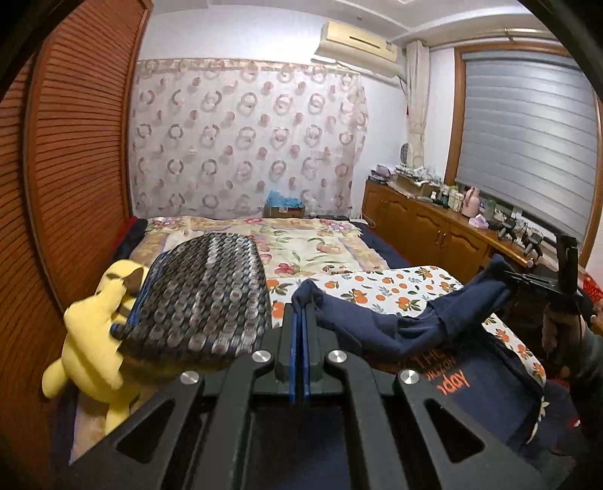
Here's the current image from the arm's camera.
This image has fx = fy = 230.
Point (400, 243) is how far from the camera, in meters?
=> 1.94m
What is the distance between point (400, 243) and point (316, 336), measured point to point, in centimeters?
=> 205cm
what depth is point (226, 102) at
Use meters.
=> 1.63m
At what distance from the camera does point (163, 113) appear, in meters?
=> 1.48m
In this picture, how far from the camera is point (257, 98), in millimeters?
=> 1698mm
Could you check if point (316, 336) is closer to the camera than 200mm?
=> Yes
